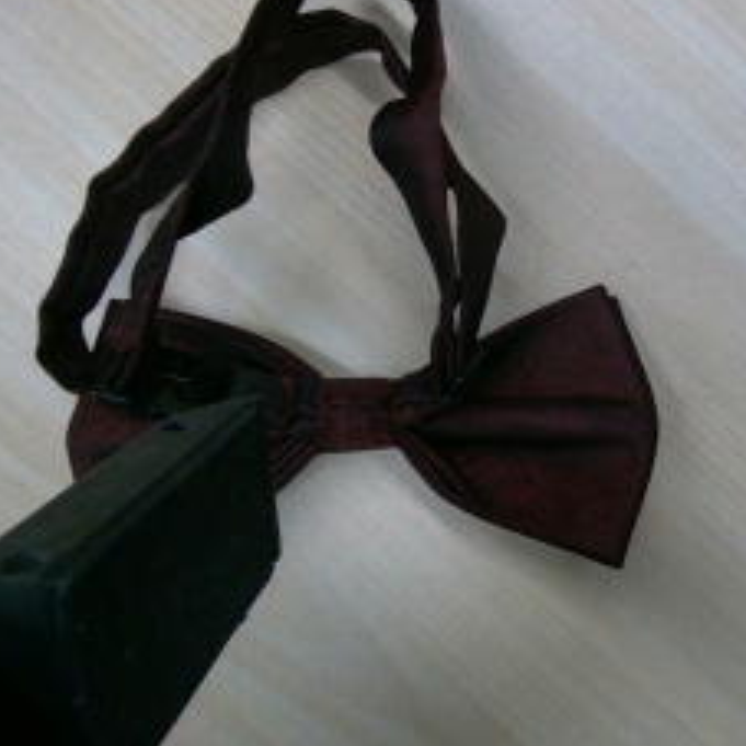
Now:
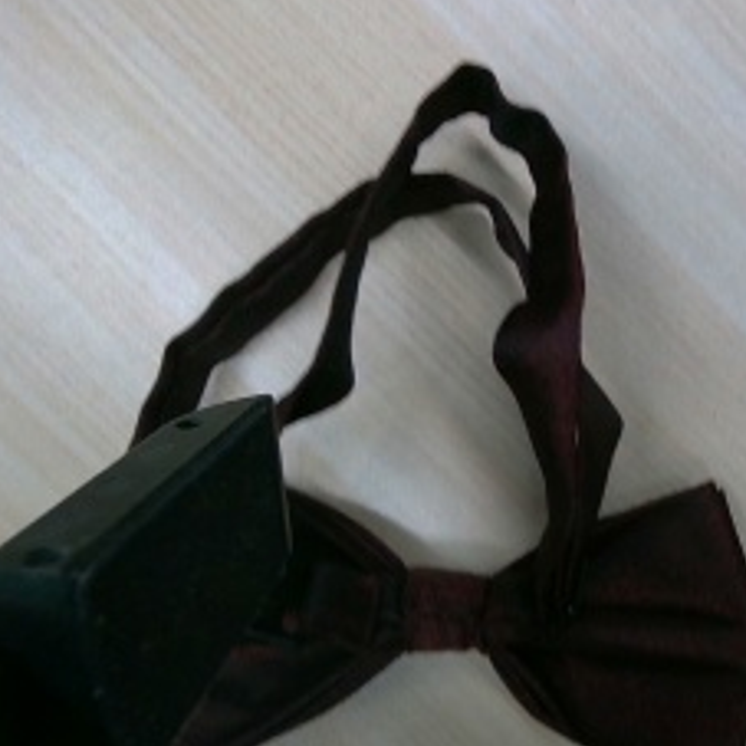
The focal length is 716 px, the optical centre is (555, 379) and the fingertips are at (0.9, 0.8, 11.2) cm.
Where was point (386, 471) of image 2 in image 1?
[304, 303]
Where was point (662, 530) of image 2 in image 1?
[554, 330]
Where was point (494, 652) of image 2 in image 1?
[403, 438]
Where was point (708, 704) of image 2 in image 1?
[601, 472]
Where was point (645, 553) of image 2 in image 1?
[540, 350]
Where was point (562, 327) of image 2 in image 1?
[424, 104]
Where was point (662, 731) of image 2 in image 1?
[560, 499]
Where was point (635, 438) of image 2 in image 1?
[531, 256]
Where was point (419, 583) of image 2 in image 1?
[332, 386]
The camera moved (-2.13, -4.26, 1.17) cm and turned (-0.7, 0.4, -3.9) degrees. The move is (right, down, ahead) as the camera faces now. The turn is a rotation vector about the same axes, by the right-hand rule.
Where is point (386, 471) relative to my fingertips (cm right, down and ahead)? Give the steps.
Match in image 1: (304, 303)
Lens distortion: small
Without the rotation = (304, 303) rotated by (0.7, -0.4, 3.9) degrees = (304, 277)
Parallax in y = 277 - 471 = -194 px
Pixels from centre = 277 - 379 = -102 px
Depth = (focal length * move down - pixels from centre * move ahead) / parallax = (716 * (-4.26) - (-102) * 1.17) / (-194) = (-3050.16 - (-119.34)) / (-194) = -2930.82 / (-194) = 15.1 cm
Right of the camera = (x - centre x) * depth / focal length = (386 - 555) * 15.1 / 716 = -3.6 cm
Down from the camera = (y - centre y) * depth / focal length = (471 - 379) * 15.1 / 716 = 1.9 cm
From the fingertips = (right, down, depth) - fingertips = (-3.6, 1.9, 15.1) - (0.9, 0.8, 11.2) = (-4.5, 1.1, 3.9) cm
Between the fingers? no
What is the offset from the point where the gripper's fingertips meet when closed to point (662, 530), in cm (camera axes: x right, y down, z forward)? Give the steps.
Match in image 1: (554, 330)
Lens distortion: small
Without the rotation = (554, 330) rotated by (0.7, -0.4, 3.9) degrees = (553, 321)
Parallax in y = 321 - 530 = -209 px
Pixels from centre = 321 - 379 = -58 px
Depth = (focal length * move down - pixels from centre * move ahead) / parallax = (716 * (-4.26) - (-58) * 1.17) / (-209) = (-3050.16 - (-67.86)) / (-209) = -2982.3 / (-209) = 14.3 cm
Right of the camera = (x - centre x) * depth / focal length = (662 - 555) * 14.3 / 716 = 2.1 cm
Down from the camera = (y - centre y) * depth / focal length = (530 - 379) * 14.3 / 716 = 3.0 cm
From the fingertips = (right, down, depth) - fingertips = (2.1, 3.0, 14.3) - (0.9, 0.8, 11.2) = (1.2, 2.2, 3.1) cm
Between the fingers? no
